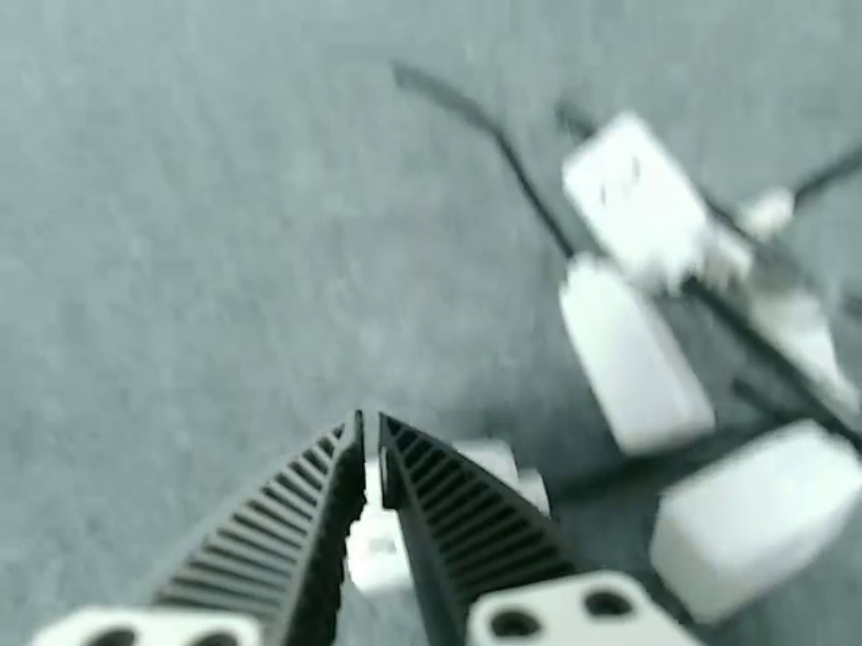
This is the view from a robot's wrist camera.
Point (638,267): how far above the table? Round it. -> 0.02 metres
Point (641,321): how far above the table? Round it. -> 0.03 metres
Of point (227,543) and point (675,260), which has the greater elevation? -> Point (227,543)
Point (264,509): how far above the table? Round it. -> 0.09 metres
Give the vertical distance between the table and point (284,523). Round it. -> 0.09 metres
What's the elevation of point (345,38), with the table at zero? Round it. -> 0.00 metres
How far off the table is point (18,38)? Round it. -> 0.00 metres
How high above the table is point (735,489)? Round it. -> 0.03 metres
